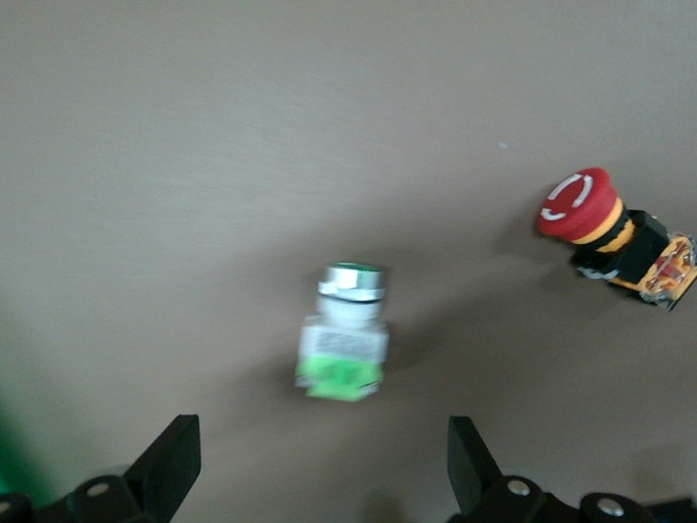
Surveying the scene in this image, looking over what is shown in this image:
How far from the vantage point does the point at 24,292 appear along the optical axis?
0.22m

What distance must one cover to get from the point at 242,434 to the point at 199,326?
0.07 m

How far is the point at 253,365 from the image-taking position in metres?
0.23

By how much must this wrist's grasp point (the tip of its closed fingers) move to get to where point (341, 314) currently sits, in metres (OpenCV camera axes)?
(0.005, -0.039, 0.043)

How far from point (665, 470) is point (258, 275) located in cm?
26.3

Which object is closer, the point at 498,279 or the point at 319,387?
the point at 319,387

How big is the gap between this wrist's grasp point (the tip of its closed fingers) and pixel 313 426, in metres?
0.08

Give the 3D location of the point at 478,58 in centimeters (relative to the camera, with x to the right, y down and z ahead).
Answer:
(6.4, -10.5, 21.2)

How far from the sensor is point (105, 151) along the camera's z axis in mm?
213

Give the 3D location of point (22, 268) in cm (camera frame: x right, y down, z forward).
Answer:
(-17.3, 0.1, 21.9)

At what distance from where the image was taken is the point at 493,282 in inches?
8.99

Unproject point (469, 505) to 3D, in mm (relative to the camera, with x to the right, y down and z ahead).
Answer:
(33, 67, 118)

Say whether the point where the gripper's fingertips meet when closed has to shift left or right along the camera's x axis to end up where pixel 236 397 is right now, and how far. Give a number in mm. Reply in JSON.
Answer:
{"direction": "left", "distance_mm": 53}

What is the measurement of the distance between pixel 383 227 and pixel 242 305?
8.6 centimetres

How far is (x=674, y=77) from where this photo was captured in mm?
216

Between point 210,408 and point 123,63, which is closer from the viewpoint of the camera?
point 123,63

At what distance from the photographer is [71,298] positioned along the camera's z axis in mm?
222

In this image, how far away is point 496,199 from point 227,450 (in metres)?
0.20

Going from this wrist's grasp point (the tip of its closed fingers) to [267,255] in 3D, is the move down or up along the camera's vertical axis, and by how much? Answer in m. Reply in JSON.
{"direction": "up", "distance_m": 0.068}

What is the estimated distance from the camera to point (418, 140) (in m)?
0.22

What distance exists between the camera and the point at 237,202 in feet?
0.71

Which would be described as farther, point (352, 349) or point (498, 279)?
point (498, 279)

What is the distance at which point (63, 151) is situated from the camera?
8.34 inches

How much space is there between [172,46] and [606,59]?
0.22 metres

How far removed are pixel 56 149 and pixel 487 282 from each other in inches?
9.20
